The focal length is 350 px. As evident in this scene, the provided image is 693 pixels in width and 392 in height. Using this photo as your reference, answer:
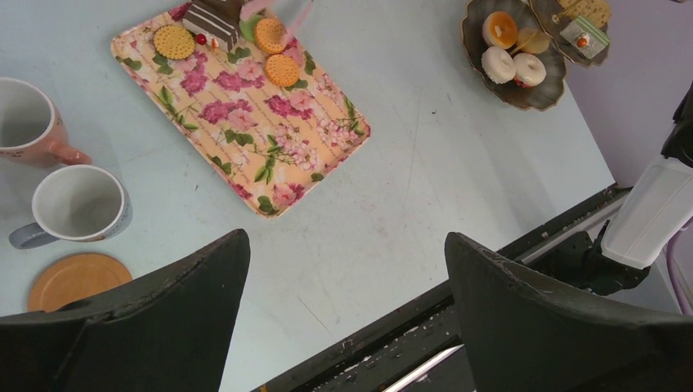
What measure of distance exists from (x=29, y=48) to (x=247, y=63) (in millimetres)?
242

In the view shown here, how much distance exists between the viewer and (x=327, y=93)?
1.713 ft

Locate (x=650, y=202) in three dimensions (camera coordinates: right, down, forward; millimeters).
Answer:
(326, 7, 375)

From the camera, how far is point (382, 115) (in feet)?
1.81

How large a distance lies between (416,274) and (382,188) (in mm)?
136

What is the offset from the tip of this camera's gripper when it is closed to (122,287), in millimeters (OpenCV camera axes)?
(-54, 5, -63)

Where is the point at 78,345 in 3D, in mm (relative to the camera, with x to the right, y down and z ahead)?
(-44, 24, 56)

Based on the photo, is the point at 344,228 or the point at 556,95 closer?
the point at 344,228

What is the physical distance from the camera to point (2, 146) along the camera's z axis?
32.0cm

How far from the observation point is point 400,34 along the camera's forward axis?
1.978 feet

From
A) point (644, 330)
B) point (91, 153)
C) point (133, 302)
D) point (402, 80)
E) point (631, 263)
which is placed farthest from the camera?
point (402, 80)

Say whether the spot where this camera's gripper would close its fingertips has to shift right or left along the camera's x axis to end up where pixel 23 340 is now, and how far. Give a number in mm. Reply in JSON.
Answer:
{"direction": "left", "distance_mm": 42}

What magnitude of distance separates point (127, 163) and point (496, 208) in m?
0.54

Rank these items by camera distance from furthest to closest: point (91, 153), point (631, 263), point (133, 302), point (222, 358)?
point (631, 263) > point (91, 153) > point (222, 358) > point (133, 302)

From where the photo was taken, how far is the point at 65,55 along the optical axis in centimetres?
41.2

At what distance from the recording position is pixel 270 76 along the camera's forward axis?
0.49 m

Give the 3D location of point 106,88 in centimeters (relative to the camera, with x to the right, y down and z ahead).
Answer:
(-29.2, -13.1, 42.0)

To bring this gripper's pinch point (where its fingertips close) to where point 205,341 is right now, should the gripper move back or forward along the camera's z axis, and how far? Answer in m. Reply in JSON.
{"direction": "back", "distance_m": 0.045}

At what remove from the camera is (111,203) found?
377 mm

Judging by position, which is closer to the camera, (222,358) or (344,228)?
(222,358)

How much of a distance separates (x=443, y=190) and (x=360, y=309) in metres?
0.23

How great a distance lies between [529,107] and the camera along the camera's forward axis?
24.75 inches

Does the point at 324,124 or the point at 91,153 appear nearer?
the point at 91,153

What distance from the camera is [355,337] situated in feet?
1.50

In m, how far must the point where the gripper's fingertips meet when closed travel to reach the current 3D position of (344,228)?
0.34

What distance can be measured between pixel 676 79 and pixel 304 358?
2.581ft

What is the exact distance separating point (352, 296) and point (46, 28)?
0.49 metres
